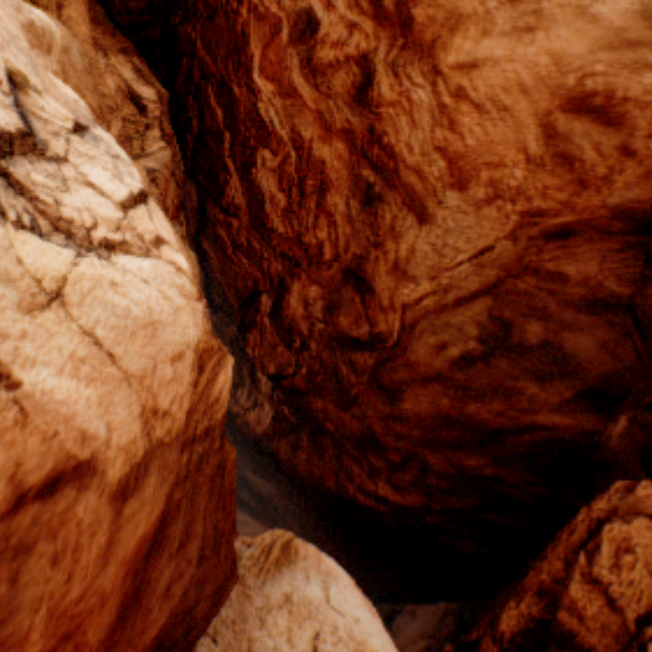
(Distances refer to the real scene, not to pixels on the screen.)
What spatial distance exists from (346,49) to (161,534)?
10706mm

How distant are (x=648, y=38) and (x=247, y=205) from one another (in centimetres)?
920

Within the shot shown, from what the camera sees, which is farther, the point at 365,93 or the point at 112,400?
the point at 365,93

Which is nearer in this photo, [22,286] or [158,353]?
[22,286]

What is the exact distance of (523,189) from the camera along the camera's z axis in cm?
1483

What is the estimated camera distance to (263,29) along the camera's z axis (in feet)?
51.8

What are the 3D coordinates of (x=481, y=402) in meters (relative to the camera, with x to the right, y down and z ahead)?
(3.08, 1.39, 16.47)

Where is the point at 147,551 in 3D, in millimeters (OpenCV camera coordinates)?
(-1672, 1980, 7194)

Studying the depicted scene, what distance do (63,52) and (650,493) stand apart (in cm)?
1217

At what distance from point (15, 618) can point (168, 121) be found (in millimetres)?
14535

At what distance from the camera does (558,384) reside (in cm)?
1637

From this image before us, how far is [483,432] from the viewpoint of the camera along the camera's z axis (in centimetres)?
1689

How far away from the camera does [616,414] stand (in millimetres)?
16766

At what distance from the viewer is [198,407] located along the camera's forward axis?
8.13 metres

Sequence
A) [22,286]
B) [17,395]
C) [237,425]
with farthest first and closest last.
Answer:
[237,425]
[22,286]
[17,395]

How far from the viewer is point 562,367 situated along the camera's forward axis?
53.3 feet

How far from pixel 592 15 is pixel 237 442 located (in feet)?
49.2

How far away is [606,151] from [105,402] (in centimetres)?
1165

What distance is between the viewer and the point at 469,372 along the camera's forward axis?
1623 cm

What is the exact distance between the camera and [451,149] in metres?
14.5

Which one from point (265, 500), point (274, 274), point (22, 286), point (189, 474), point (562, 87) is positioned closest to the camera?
point (22, 286)

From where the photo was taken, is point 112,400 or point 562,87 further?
point 562,87

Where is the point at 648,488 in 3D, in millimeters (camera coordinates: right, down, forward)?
(5161, 2450, 13786)
